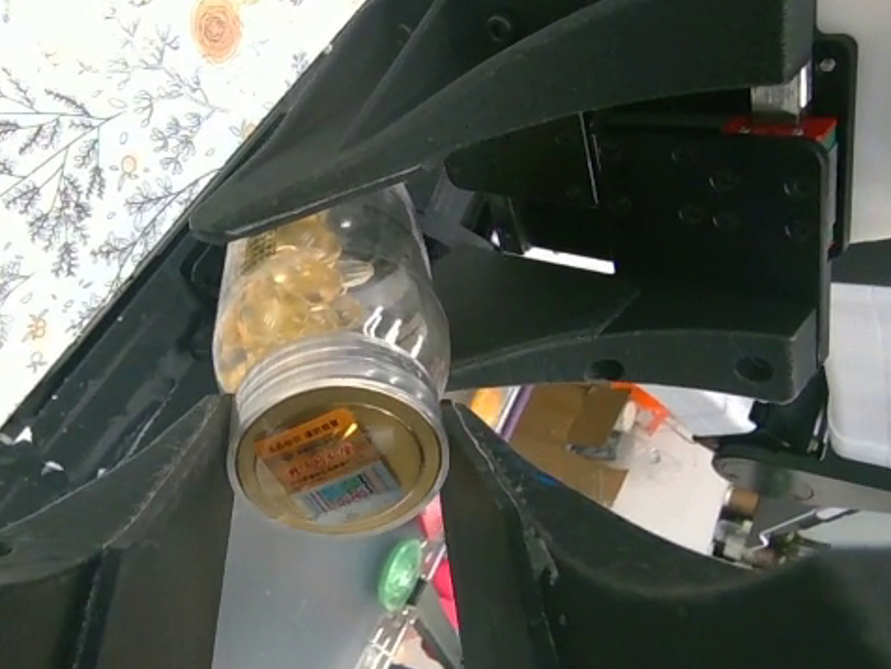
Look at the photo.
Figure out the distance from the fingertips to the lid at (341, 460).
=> 1.8cm
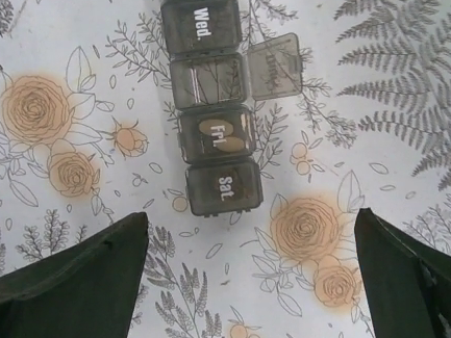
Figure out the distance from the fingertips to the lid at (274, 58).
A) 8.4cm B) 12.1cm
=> A
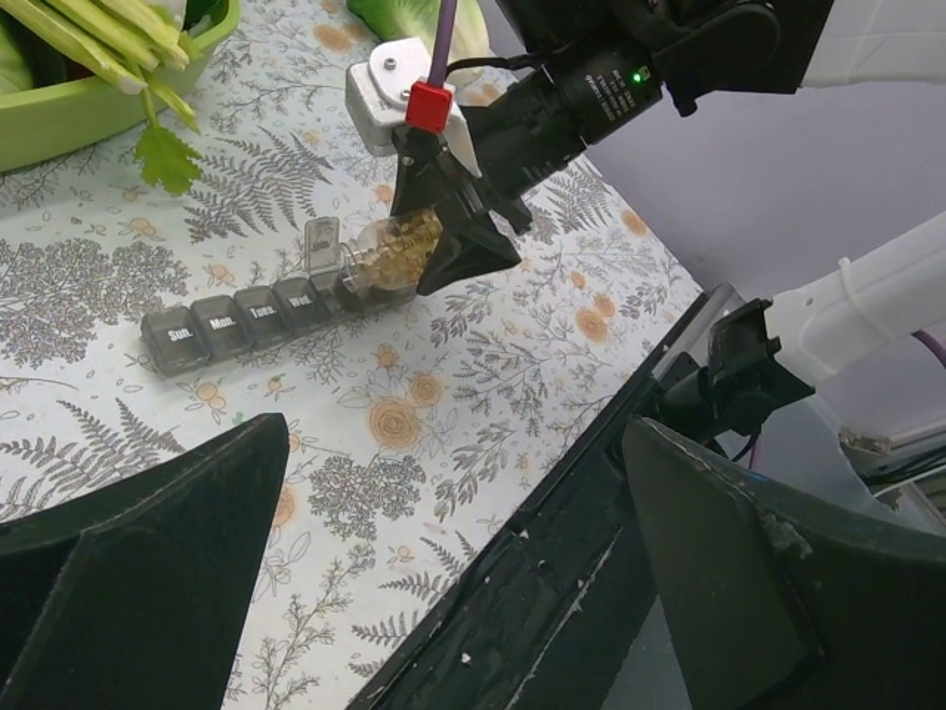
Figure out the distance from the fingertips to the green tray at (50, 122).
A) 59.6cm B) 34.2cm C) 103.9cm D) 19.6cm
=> B
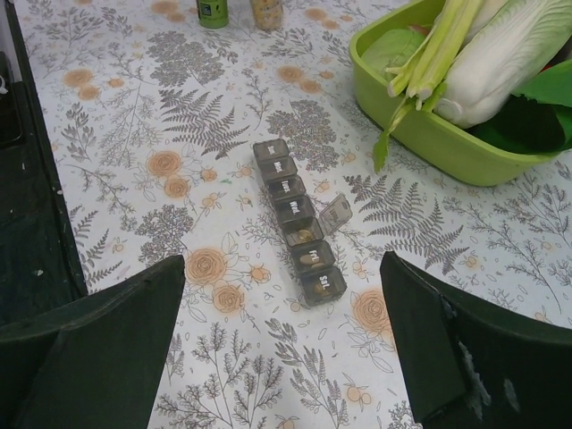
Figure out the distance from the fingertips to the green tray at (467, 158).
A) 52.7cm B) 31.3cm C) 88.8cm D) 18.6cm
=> B
